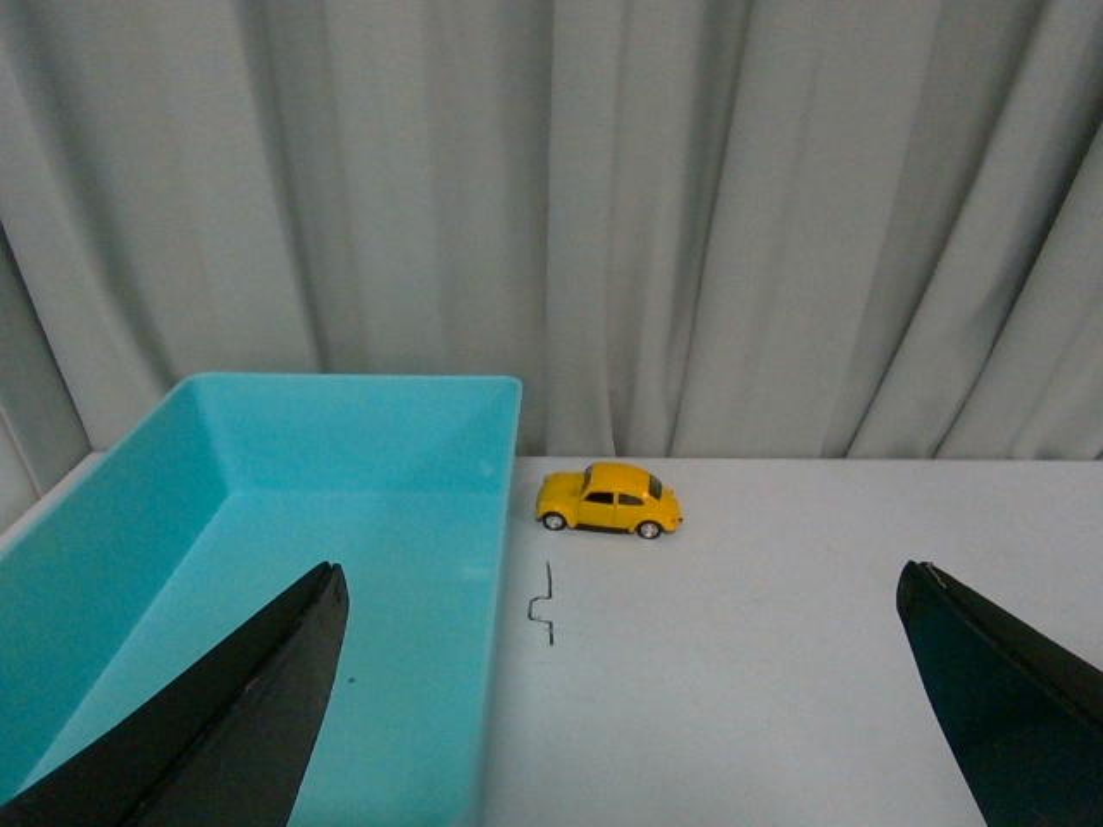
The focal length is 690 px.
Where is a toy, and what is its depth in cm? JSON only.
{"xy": [614, 495], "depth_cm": 48.8}
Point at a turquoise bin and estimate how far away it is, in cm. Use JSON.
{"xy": [254, 478], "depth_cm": 53.6}
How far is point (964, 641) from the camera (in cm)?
8.6
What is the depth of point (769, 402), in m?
0.559
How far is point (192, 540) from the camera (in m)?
0.483
